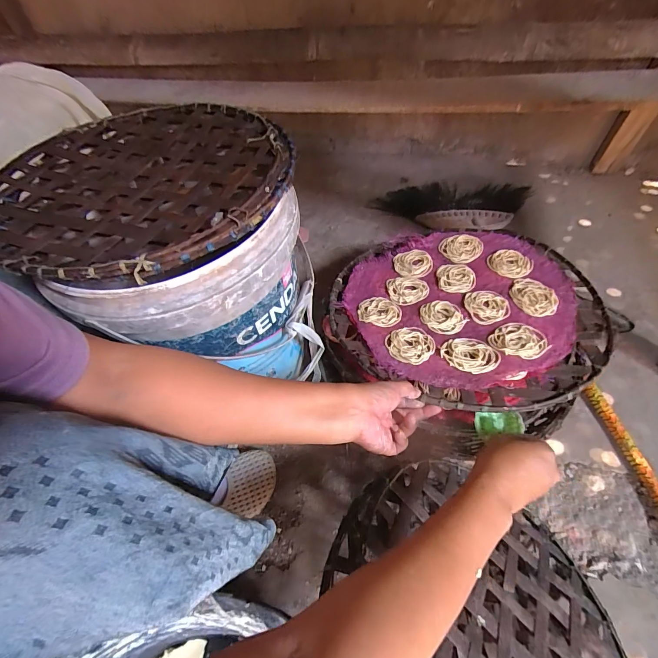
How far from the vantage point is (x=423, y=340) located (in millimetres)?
508

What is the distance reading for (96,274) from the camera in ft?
0.989

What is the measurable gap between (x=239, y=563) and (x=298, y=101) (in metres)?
0.655

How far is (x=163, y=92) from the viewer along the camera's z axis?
644 millimetres

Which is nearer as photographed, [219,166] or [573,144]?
[219,166]

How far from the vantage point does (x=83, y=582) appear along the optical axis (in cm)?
15.2

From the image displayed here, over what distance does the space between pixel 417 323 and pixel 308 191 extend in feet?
2.160

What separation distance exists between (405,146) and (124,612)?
3.851 ft

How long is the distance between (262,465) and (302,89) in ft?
2.114

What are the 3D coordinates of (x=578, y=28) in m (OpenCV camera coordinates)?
(0.418, -0.502, 0.582)

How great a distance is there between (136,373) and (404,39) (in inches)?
27.88

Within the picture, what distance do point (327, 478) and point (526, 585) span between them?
299 millimetres

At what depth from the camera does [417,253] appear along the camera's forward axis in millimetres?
657

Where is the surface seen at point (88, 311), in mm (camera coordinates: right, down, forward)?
(-235, -17, 340)

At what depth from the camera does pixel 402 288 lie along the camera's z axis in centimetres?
59.5

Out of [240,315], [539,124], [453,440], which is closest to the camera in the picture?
[240,315]

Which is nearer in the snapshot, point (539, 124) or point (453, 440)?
point (453, 440)

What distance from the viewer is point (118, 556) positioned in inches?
6.33

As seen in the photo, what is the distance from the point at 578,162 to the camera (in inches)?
37.77

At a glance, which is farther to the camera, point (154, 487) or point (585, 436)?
point (585, 436)

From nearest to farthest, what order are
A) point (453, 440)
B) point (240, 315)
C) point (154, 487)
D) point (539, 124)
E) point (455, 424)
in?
1. point (154, 487)
2. point (240, 315)
3. point (455, 424)
4. point (453, 440)
5. point (539, 124)

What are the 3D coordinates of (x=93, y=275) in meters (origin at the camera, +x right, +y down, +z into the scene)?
(-0.205, -0.046, 0.302)

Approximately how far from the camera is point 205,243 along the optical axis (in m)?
0.323
